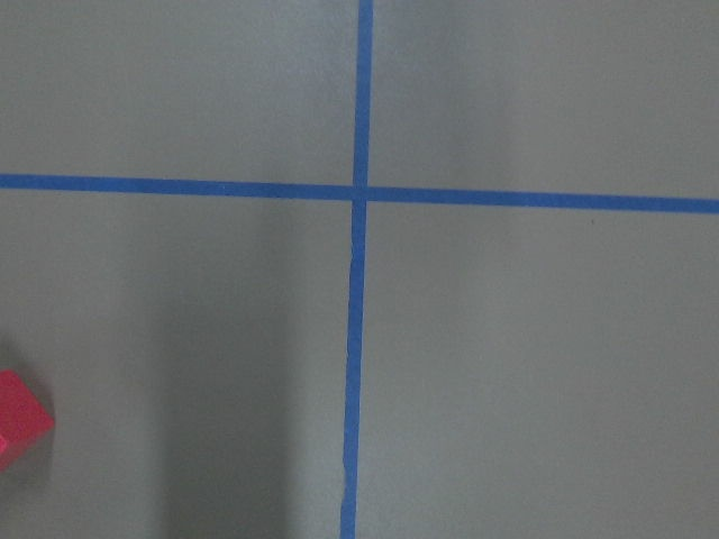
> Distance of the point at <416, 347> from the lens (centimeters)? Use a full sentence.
The estimated depth of the point at <416, 347> from the camera is 35.0 cm.
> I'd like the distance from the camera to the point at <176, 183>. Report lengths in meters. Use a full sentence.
From the viewpoint of this photo, the point at <176, 183> is 0.352 m away.
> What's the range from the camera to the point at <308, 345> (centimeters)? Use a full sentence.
Seen from the camera, the point at <308, 345> lies at a depth of 35.0 cm.
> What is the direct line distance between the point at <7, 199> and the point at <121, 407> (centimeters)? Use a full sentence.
The direct distance between the point at <7, 199> and the point at <121, 407> works out to 16.2 cm.
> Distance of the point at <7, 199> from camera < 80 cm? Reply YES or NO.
YES
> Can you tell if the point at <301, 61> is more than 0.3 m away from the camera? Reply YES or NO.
YES
